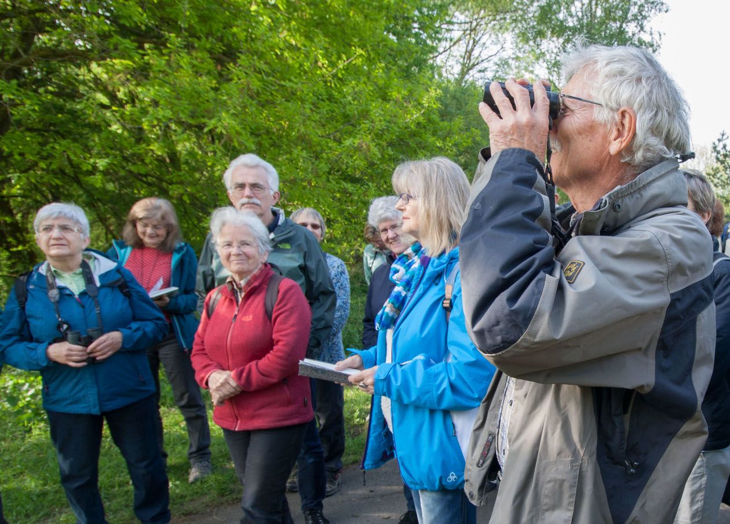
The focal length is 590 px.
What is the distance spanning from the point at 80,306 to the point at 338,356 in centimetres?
205

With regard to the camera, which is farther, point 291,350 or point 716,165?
point 716,165

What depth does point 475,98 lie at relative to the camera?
1845 cm

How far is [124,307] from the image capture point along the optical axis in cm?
361

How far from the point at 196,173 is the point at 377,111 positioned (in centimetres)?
236

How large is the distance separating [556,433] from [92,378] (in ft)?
9.60

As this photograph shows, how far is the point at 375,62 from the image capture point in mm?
8438

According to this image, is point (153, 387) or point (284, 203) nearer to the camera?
point (153, 387)

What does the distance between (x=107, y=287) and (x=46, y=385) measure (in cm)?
65

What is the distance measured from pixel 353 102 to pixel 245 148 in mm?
1983

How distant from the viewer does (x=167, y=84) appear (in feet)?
18.5

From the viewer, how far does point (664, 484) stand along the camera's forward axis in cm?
129

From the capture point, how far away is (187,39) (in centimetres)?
646

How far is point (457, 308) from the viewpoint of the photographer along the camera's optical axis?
7.44 feet

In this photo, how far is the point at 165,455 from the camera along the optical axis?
475 centimetres

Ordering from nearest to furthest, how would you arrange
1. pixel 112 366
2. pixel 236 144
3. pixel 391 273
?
pixel 391 273 → pixel 112 366 → pixel 236 144

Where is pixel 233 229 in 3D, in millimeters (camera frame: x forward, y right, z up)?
(3334, -749, 186)

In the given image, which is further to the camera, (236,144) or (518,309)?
(236,144)

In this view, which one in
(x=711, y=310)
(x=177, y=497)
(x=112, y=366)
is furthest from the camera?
(x=177, y=497)

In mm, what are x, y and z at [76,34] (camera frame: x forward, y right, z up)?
(5926, -2913, 2298)

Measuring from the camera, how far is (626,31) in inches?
878

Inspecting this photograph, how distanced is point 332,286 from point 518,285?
2976 millimetres

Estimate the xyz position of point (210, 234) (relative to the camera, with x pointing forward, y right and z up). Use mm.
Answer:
(4090, -1081, 192)
